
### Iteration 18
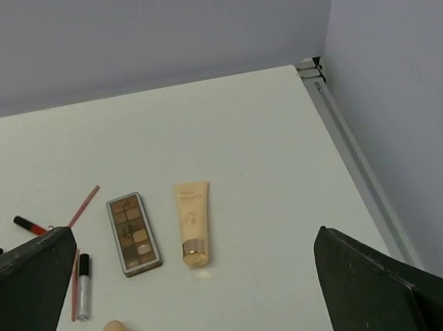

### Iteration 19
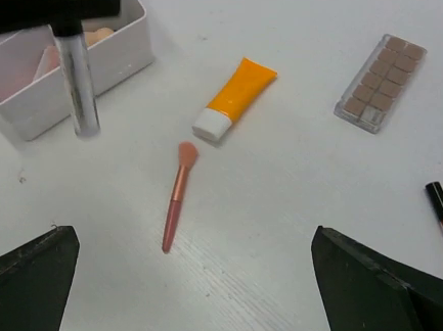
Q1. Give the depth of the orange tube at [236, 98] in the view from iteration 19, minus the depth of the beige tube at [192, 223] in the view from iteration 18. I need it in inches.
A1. -4 inches.

